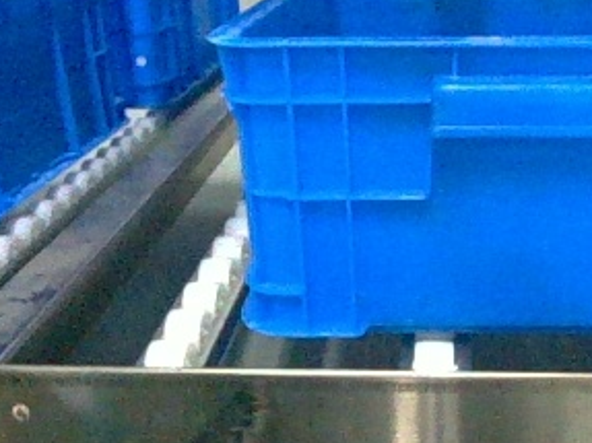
The distance from the camera to the crate near x=547, y=132 is 0.376 m.
The depth at the surface at x=547, y=180 is 0.399 m.
The surface at x=568, y=141 appears at a camera distance of 0.388 m.
